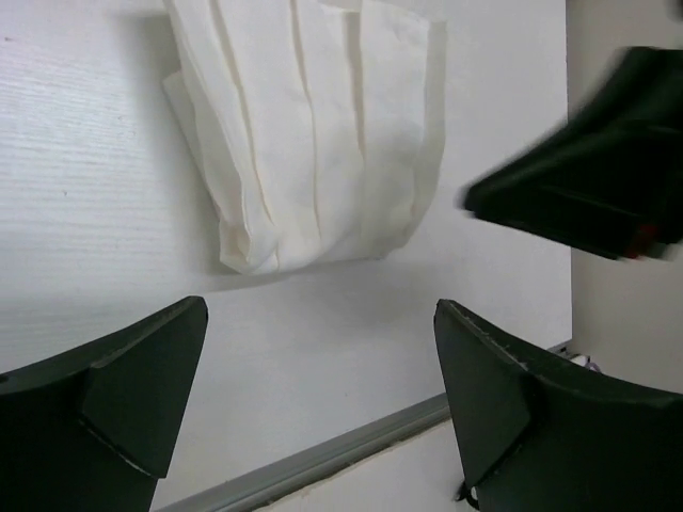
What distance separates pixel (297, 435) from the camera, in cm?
35.3
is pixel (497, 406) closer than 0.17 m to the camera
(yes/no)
Yes.
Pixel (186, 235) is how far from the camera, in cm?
28.4
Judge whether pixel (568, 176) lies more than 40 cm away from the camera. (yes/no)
No.
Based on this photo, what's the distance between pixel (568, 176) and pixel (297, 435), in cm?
28.1
